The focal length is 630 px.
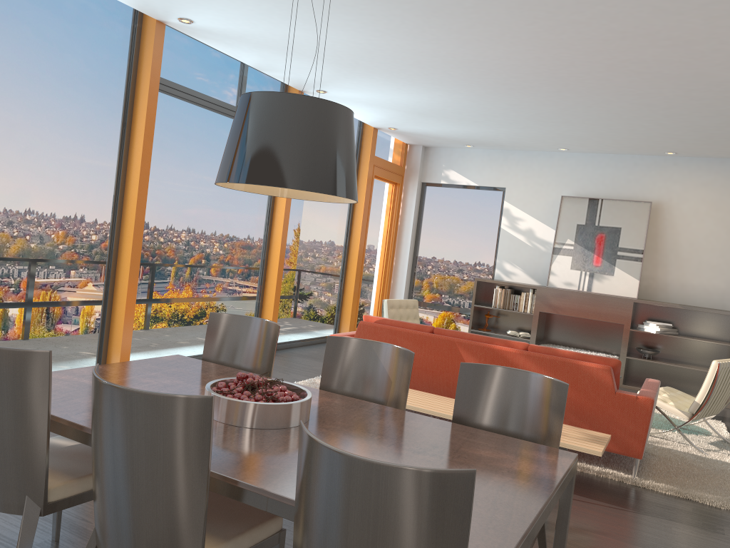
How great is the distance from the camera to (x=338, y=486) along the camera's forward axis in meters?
1.44

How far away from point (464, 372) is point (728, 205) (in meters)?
7.10

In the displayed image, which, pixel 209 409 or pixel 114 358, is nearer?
pixel 209 409

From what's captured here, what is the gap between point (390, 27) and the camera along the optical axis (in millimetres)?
4935

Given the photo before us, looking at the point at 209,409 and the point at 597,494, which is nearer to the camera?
the point at 209,409

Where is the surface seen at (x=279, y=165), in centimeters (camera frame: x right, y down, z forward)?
(-30, -36, 224)

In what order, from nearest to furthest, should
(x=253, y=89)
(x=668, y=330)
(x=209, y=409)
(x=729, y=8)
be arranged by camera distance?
(x=209, y=409)
(x=729, y=8)
(x=253, y=89)
(x=668, y=330)

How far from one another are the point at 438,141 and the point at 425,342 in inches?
209

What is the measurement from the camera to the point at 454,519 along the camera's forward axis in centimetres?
141

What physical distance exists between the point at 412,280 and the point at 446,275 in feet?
1.93

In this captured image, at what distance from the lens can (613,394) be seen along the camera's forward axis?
441 cm

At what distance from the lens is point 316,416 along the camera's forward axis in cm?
261

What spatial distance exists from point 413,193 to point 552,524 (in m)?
7.19

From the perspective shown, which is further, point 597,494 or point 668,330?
point 668,330

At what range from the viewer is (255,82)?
23.0 feet

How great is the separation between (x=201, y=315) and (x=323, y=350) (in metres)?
2.09

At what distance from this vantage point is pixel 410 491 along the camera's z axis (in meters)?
1.39

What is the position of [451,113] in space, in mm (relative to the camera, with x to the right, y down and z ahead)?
(1051, -1875, 7670)

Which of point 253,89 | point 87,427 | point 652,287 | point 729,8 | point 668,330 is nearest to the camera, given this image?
point 87,427

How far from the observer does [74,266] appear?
524cm

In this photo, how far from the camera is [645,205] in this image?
28.4 ft

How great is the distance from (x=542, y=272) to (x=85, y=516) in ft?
25.0

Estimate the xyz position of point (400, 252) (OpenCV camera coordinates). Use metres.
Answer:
(0.58, -0.25, 10.33)
